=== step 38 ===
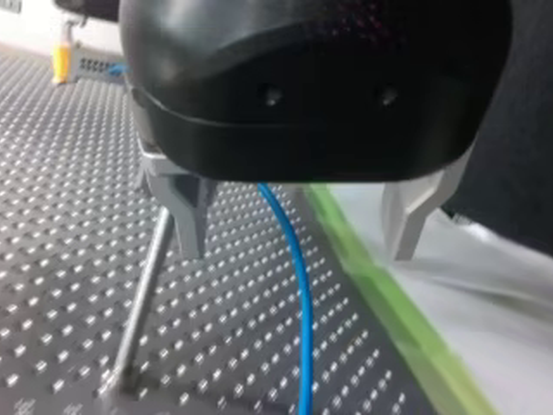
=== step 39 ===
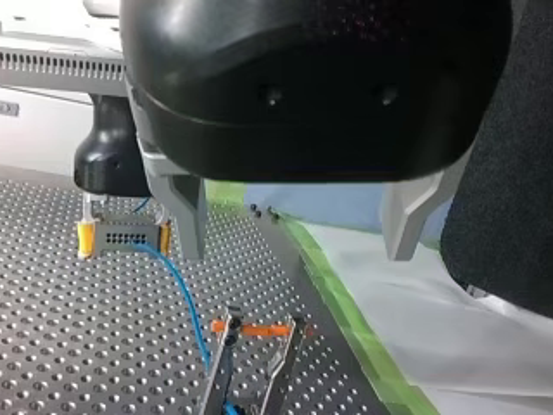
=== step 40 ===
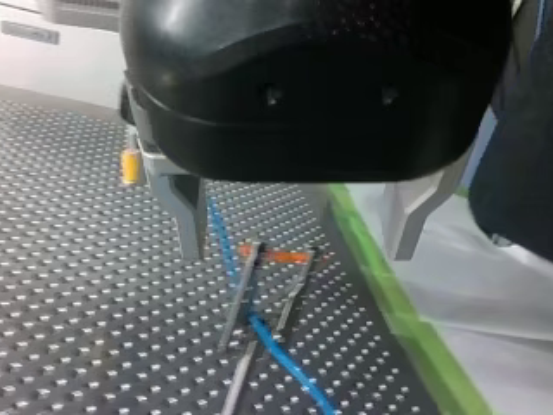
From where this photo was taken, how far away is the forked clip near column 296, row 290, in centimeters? 23.2 cm
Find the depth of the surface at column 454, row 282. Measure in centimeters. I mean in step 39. 85.6 cm
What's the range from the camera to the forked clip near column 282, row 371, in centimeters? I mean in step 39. 19.9 cm
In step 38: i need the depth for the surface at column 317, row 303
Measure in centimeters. 39.2 cm
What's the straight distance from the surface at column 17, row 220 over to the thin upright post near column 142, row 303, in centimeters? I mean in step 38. 16.3 cm
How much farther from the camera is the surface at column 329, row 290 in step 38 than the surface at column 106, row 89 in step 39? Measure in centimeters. 11.7 cm
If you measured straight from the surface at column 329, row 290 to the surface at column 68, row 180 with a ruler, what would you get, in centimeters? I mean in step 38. 23.1 cm
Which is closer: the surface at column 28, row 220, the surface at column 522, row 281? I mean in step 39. the surface at column 28, row 220
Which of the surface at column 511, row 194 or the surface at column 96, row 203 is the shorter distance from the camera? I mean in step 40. the surface at column 96, row 203
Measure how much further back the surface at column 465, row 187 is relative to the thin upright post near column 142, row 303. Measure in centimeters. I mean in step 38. 61.8 cm
